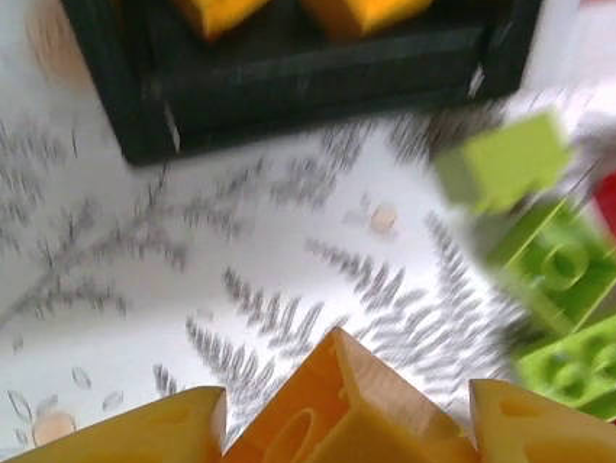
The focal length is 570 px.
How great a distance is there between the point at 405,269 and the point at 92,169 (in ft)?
0.360

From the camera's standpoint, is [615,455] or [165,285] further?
[165,285]

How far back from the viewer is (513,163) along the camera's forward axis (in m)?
0.168

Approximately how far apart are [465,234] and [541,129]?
46 mm

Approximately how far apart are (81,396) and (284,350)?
6.5 cm

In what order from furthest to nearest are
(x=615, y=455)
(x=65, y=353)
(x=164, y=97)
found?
(x=65, y=353)
(x=164, y=97)
(x=615, y=455)

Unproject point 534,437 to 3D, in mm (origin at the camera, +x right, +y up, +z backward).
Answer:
(29, -26, -72)

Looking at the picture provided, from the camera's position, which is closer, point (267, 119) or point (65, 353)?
point (267, 119)

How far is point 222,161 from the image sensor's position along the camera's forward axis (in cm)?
19.0

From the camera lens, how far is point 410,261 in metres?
0.196

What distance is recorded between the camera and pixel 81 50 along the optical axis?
130 mm

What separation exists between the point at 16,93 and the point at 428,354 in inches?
6.39

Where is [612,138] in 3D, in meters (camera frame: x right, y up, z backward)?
(0.115, 0.035, -0.206)

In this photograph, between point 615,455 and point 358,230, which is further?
point 358,230

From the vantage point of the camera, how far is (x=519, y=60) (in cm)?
16.1

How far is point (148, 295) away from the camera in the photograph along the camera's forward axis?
0.186 meters

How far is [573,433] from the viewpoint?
0.072 m

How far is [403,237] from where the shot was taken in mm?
196

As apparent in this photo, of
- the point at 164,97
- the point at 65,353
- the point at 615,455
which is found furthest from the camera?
the point at 65,353

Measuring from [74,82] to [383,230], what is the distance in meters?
0.114

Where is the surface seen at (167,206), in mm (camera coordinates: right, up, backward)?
(-46, 8, -188)

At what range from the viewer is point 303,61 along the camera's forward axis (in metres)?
0.150

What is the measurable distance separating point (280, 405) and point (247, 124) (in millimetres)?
88
